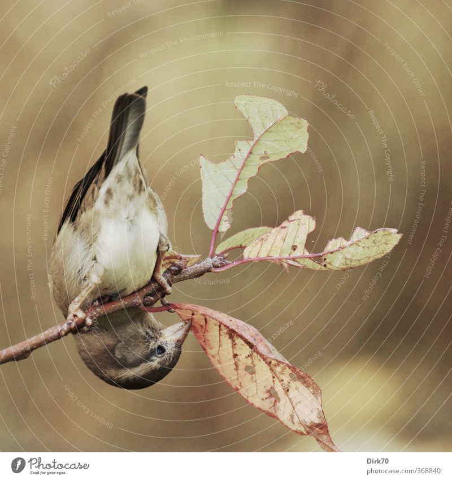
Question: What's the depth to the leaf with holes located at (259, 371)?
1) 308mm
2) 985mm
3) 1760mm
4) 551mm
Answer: 1

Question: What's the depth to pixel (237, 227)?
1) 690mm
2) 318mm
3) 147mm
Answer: 2

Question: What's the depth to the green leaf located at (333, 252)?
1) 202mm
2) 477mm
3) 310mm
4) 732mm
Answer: 3

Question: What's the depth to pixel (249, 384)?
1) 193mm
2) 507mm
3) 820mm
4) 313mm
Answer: 4

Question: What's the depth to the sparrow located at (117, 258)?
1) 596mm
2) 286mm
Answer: 2

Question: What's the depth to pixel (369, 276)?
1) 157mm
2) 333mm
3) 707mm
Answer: 2

